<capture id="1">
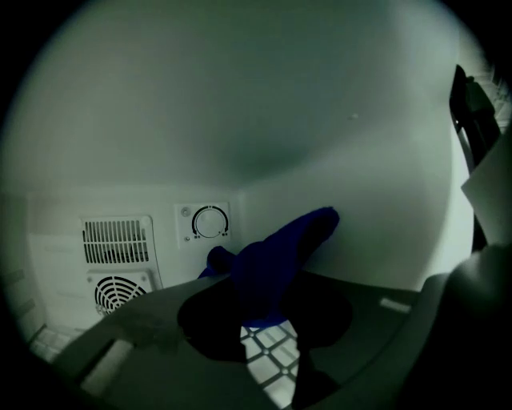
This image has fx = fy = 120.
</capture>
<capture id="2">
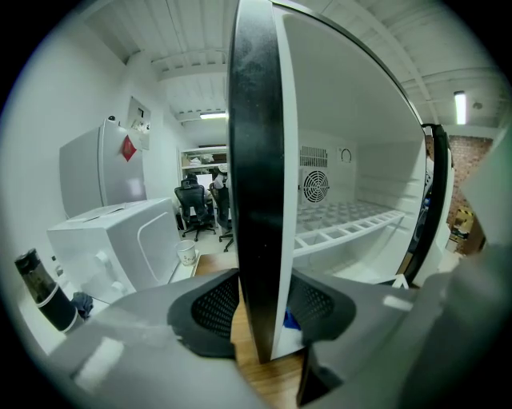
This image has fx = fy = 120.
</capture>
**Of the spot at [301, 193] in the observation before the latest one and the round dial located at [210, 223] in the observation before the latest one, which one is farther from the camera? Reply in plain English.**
Comparing the spot at [301, 193] in the observation before the latest one and the round dial located at [210, 223] in the observation before the latest one, the more distant object is the round dial located at [210, 223] in the observation before the latest one.

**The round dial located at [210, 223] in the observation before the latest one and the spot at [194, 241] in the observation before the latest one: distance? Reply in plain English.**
As the crow flies, the round dial located at [210, 223] in the observation before the latest one to the spot at [194, 241] in the observation before the latest one is 1.2 inches.

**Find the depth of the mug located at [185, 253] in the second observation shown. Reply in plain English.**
The distance from the camera to the mug located at [185, 253] in the second observation shown is 15.7 inches.

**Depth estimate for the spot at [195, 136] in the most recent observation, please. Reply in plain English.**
The spot at [195, 136] in the most recent observation appears at a camera distance of 117.6 inches.

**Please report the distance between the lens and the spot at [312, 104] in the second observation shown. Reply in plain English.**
The spot at [312, 104] in the second observation shown is at a depth of 5.9 inches.

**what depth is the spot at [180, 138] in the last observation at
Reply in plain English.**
The distance from the camera to the spot at [180, 138] in the last observation is 101.8 inches.

